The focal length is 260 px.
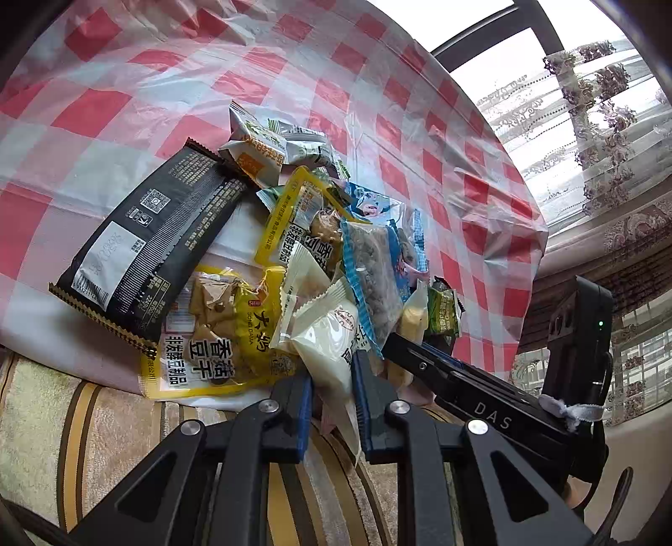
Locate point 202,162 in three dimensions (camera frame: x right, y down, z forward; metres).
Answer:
(-0.083, -0.082, 0.137)

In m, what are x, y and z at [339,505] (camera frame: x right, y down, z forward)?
(0.003, 0.096, 0.086)

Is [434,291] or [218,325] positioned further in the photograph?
[434,291]

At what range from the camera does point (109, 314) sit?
85 mm

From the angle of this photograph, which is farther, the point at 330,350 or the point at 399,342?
the point at 399,342

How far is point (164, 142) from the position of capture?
0.442 ft

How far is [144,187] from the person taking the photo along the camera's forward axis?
0.11 m

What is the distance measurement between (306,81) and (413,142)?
21.5 cm

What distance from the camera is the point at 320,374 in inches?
4.23

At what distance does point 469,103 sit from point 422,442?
68.2cm

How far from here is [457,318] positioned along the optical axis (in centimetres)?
24.8

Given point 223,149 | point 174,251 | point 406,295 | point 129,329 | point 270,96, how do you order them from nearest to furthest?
1. point 129,329
2. point 174,251
3. point 223,149
4. point 406,295
5. point 270,96

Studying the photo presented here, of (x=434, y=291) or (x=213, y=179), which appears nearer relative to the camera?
(x=213, y=179)

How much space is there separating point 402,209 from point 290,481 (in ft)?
0.76

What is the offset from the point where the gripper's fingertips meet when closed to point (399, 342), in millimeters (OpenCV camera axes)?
(42, -3, 22)

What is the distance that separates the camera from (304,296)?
0.458 ft

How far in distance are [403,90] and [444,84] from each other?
13.3 cm

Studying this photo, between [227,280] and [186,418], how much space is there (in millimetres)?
78

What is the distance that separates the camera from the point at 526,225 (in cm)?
39.6

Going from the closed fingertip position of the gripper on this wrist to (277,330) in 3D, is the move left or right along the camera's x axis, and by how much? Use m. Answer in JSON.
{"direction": "left", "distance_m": 0.025}

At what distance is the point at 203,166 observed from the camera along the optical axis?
0.447 ft

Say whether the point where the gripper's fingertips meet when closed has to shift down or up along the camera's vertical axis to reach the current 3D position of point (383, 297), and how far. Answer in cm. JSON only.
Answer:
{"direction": "up", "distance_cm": 3.0}

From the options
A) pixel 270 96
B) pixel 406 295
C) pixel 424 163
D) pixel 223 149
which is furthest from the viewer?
pixel 424 163

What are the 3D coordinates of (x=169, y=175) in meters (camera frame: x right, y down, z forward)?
(-0.096, -0.067, 0.120)

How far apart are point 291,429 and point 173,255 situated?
99 mm

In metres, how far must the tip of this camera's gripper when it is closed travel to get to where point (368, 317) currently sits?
0.03

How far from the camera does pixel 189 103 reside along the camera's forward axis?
0.15 metres
